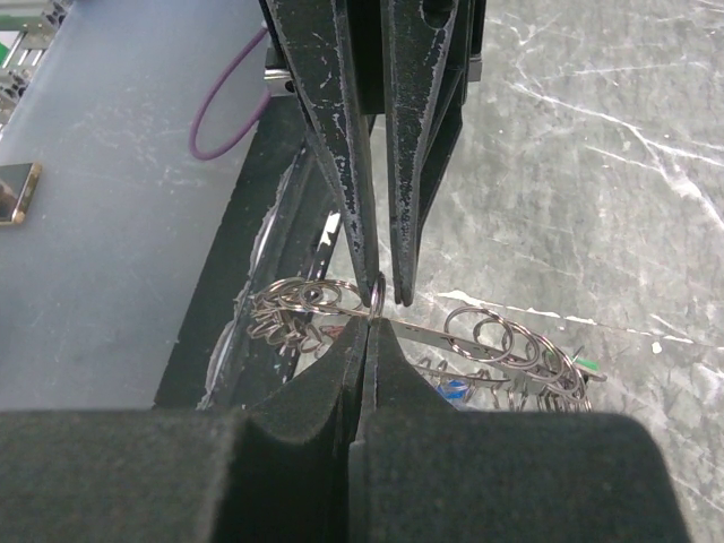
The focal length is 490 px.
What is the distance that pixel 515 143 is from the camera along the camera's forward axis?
40.2cm

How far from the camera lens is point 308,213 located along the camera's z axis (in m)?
0.445

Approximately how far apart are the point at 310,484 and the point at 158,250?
1.569ft

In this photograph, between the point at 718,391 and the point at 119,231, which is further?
the point at 119,231

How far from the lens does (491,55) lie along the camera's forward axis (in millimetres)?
438

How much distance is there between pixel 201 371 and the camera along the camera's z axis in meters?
0.423

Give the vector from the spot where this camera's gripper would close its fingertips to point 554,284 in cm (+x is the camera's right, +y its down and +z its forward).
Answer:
(14.0, -0.8, 20.4)

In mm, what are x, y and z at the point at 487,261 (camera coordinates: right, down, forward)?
(97, -8, 377)

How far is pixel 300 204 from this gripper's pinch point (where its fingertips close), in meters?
0.316

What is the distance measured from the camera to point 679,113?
1.193 feet

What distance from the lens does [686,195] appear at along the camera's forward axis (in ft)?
1.125

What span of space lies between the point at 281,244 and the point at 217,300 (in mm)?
74

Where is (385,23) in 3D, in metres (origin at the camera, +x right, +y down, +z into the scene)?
(0.006, -0.062, 0.122)

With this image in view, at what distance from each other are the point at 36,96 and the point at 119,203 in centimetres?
25.2

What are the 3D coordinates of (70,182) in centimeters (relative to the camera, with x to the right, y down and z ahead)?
(-32.7, -10.0, 56.5)

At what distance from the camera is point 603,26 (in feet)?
1.346

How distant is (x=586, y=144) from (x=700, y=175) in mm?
84

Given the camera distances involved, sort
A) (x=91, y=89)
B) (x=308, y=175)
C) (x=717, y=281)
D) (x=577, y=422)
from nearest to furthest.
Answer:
(x=577, y=422) < (x=717, y=281) < (x=308, y=175) < (x=91, y=89)

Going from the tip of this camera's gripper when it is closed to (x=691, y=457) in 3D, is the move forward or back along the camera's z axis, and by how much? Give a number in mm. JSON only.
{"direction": "forward", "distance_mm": 142}

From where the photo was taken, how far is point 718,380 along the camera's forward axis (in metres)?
0.300

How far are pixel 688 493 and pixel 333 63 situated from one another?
32.2 centimetres

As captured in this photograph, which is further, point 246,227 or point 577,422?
point 246,227

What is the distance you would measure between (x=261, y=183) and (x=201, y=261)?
92mm

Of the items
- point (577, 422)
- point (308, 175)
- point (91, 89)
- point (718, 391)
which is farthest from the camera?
point (91, 89)

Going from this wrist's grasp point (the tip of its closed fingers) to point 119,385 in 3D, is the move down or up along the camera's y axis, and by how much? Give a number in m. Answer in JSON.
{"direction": "down", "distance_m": 0.084}

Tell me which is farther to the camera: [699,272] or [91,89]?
[91,89]

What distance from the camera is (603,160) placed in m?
0.372
